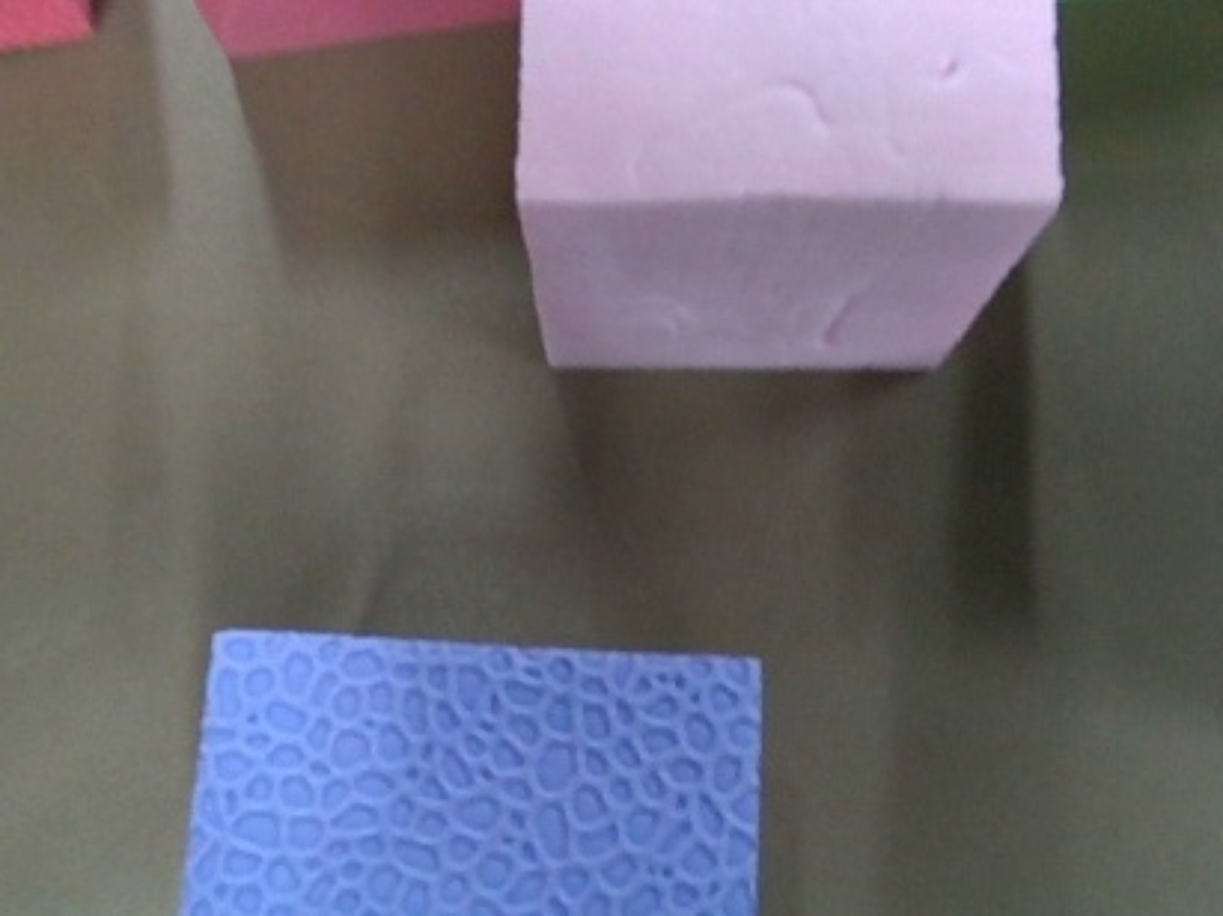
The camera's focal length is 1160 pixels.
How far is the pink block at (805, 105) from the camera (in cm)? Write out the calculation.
Real size ~ 6.0 cm
Opposite edges: (522, 105), (1057, 105)
Size in pixels = 1057 - 522 = 535 px
Depth = focal length * real size / size in pixels = 1160 * 6.0 / 535 = 13.0 cm
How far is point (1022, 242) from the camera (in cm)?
13.6
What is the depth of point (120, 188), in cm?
19.8
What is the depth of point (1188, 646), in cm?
17.7
